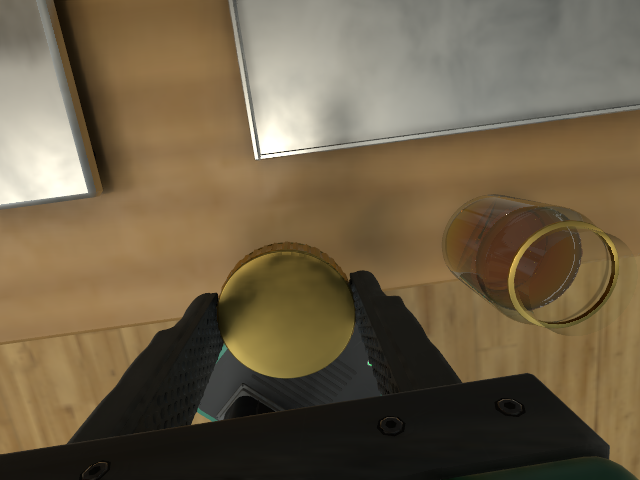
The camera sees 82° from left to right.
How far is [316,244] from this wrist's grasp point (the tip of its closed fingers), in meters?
0.12

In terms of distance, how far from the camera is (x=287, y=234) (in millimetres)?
293

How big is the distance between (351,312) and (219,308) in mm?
60

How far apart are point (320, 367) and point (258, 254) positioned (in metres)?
0.06

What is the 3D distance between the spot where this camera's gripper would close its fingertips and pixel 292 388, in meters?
0.95

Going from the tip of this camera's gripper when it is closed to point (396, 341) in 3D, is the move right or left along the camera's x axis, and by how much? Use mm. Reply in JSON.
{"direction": "right", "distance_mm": 39}

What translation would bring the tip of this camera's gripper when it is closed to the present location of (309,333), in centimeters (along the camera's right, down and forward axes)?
(1.1, 1.2, -1.0)

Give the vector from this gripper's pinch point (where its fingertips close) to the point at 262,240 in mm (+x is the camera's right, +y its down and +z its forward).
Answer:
(-30, -32, 111)

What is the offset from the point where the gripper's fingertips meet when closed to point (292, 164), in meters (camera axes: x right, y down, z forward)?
(-0.005, -0.089, 0.099)

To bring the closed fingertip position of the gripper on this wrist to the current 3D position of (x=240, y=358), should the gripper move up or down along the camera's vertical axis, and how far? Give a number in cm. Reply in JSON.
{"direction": "down", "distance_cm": 2.4}

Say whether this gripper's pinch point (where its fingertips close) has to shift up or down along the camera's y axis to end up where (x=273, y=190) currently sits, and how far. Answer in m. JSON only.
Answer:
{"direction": "up", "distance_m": 0.070}

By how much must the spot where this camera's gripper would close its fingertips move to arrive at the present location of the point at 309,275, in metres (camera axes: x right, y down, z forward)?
(0.011, -0.016, -0.016)

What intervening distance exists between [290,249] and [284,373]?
0.06 m

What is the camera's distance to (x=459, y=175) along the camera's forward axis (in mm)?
288

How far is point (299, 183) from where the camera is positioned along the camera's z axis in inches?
11.19

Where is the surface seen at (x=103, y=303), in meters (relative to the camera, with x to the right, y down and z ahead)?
(-0.175, 0.051, 0.298)

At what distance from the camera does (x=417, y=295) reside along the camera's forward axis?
4.188ft

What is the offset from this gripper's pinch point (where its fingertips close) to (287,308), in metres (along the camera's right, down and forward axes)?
(0.001, -0.001, -0.013)

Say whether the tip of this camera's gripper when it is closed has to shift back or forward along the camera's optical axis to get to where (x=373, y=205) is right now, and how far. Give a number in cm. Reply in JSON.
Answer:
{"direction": "forward", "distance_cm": 10.8}

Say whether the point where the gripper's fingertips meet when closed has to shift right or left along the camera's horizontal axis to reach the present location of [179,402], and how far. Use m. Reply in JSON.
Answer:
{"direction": "left", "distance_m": 0.028}
